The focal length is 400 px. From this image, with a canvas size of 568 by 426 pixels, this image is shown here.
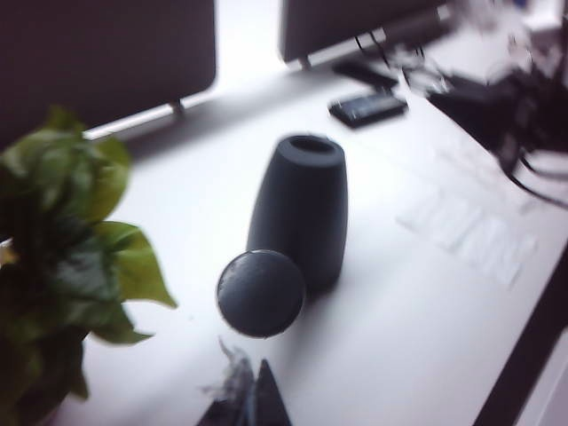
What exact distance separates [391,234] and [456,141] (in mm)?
354

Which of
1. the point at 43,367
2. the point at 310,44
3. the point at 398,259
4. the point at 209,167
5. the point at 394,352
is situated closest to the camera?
the point at 43,367

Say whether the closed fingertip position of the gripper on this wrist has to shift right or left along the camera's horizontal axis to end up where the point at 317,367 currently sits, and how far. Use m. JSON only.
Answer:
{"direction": "right", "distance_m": 0.037}

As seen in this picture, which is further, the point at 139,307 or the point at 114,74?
the point at 114,74

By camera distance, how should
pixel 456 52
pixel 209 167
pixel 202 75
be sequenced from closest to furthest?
pixel 209 167 < pixel 202 75 < pixel 456 52

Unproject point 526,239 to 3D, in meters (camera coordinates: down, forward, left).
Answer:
(0.040, 0.638, -0.370)

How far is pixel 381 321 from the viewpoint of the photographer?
0.494m

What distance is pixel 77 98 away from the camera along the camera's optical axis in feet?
2.074

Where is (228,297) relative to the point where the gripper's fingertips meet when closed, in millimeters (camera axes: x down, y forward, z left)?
(12, 144, 28)

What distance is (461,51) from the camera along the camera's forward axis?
4.158 ft

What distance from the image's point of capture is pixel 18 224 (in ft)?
0.765

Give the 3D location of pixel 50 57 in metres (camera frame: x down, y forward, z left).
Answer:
(-0.221, 0.570, 0.340)

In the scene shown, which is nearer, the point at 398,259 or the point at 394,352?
the point at 394,352

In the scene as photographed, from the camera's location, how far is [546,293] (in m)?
0.559

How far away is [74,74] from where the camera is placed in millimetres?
609

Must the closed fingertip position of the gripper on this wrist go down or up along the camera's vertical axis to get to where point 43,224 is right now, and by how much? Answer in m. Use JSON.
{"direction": "up", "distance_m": 0.032}

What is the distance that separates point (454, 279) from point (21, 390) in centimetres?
51.1

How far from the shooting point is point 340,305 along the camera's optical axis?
0.505 metres

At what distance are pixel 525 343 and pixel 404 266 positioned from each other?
0.555ft

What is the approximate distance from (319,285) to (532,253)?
34.7 cm

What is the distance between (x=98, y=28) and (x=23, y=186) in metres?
0.457

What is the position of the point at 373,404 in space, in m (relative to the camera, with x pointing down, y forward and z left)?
(0.196, 0.418, -0.084)

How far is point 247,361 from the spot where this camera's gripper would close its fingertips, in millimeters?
365

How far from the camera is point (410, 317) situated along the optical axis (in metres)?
0.504

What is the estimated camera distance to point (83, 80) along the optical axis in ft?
2.047

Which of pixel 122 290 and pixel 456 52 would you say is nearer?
pixel 122 290

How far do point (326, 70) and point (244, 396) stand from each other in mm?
1053
